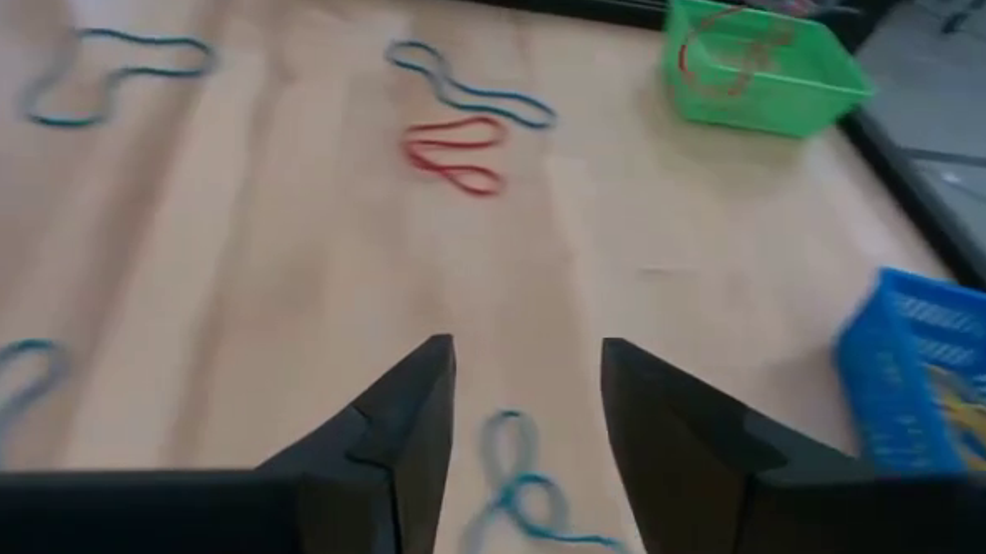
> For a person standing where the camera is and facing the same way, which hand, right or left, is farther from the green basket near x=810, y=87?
left
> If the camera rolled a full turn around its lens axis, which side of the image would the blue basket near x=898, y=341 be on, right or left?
right
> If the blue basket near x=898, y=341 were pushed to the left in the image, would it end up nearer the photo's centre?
yes
